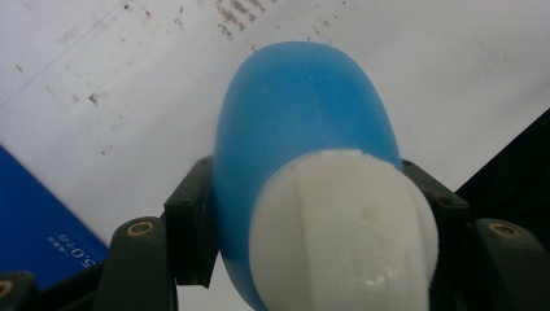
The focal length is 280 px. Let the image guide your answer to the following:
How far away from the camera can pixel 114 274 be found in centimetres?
5.5

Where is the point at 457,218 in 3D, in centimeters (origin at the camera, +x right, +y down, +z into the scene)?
(4.7, 1.6, 7.2)

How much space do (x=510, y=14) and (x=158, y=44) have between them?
29.7cm

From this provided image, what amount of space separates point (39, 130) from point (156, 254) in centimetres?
22.9

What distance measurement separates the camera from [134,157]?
0.744ft

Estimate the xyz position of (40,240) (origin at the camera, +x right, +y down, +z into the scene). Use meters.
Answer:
(-0.180, 0.065, 0.214)

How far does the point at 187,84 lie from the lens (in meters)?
0.226

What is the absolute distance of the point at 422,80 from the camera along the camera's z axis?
23.9 cm

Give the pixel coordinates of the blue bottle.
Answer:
[305,122]

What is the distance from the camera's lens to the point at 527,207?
33.4 cm

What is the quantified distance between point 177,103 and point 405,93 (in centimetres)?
19.1

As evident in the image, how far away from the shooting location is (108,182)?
0.227 metres

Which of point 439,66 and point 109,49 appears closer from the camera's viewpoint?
point 109,49

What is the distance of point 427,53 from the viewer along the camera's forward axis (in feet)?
0.781

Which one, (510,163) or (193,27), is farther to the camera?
(510,163)

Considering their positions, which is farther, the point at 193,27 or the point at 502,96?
the point at 502,96

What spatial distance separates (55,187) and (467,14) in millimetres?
370

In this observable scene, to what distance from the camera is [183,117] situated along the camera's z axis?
8.95 inches
